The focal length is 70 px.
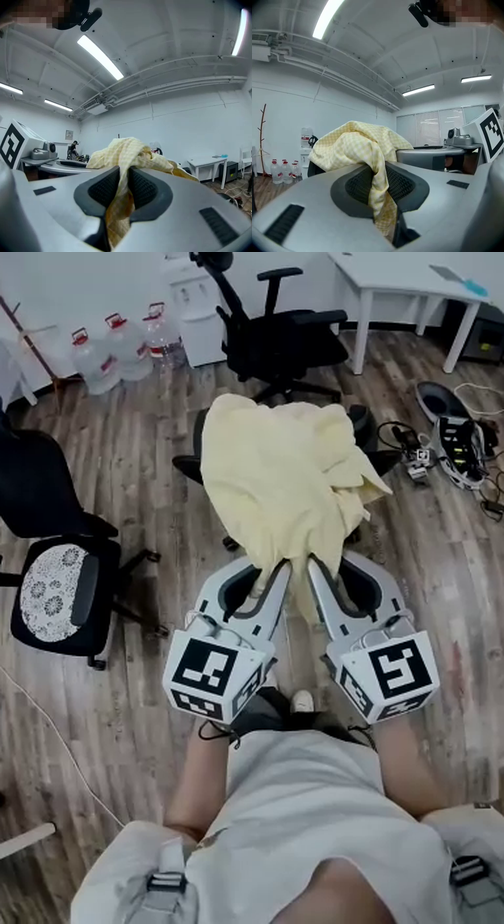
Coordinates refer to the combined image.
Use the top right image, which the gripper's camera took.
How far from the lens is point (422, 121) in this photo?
3.11 m

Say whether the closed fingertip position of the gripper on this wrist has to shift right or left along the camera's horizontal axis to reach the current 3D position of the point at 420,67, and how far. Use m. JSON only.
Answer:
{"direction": "right", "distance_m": 1.581}

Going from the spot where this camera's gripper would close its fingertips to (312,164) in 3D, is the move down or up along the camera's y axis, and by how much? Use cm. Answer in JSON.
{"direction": "down", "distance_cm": 12.8}

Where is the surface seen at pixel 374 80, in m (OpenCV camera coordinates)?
(-0.125, -1.632, 2.398)

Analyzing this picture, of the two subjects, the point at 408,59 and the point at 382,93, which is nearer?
the point at 408,59

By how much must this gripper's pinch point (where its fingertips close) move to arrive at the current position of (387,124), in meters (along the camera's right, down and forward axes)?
(0.467, -0.116, 3.700)

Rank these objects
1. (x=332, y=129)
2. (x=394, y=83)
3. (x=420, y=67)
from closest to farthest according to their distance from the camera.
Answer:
(x=332, y=129) < (x=420, y=67) < (x=394, y=83)

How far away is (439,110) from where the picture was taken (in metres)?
2.62

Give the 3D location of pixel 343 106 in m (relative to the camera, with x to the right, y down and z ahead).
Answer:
(-1.101, -0.644, 2.210)

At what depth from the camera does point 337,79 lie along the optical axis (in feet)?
5.39

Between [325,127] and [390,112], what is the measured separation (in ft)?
11.13

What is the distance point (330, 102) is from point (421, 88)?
2.93 meters

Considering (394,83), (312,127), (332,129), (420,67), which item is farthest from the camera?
(394,83)

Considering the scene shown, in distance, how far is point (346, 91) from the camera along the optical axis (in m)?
2.32

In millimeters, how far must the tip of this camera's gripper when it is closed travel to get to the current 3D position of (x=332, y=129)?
2202

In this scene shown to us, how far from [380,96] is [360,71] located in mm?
1227

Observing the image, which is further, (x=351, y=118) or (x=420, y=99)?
(x=420, y=99)

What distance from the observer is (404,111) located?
12.424 feet

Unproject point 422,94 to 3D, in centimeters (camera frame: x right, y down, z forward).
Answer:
(221.3, -152.4, 316.4)

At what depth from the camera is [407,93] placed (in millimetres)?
2519

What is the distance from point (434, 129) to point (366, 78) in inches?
140.44

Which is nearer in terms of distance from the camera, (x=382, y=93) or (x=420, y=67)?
(x=420, y=67)

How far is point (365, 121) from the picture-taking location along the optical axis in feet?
9.25

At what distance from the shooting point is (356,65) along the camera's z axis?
2.10 metres

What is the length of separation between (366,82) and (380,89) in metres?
0.83

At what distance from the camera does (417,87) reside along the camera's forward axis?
122.95 inches

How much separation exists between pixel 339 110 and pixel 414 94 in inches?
140.33
